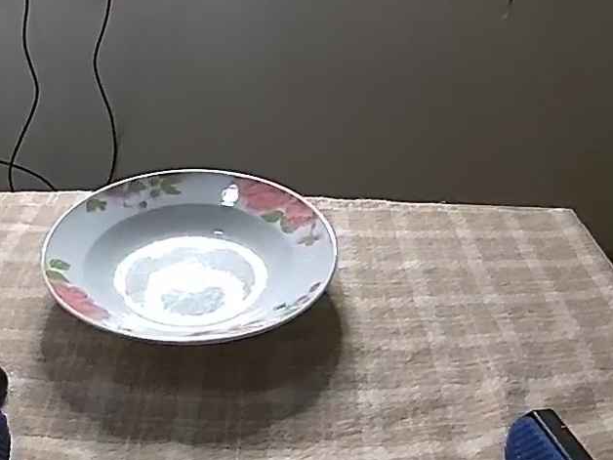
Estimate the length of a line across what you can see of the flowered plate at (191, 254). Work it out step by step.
Real size ≈ 17.7 cm
Opposite edges: (42, 256), (336, 256)
Size in the image = 336 − 42 = 294 px
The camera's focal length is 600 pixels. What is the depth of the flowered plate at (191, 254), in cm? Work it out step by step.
Distance from the camera = focal length × real size ÷ size in the image = 600 × 17.7 ÷ 294 = 36.1 cm
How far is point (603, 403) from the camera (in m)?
0.290
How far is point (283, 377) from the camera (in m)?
0.317
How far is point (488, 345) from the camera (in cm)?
33.8
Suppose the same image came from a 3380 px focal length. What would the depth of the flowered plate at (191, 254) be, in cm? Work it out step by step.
Distance from the camera = focal length × real size ÷ size in the image = 3380 × 17.7 ÷ 294 = 203.5 cm
